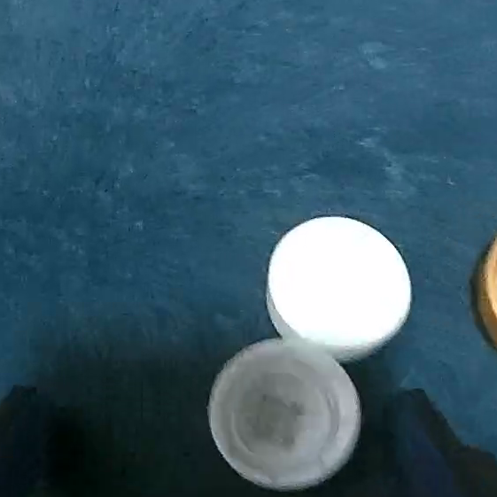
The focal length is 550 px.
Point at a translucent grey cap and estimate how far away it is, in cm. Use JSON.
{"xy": [283, 414], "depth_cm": 10.3}
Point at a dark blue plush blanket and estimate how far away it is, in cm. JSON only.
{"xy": [226, 63], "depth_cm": 16.2}
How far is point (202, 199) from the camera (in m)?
0.140
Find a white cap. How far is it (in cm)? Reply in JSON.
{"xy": [338, 298], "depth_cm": 11.5}
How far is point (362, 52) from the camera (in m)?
0.161
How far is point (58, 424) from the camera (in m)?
0.117
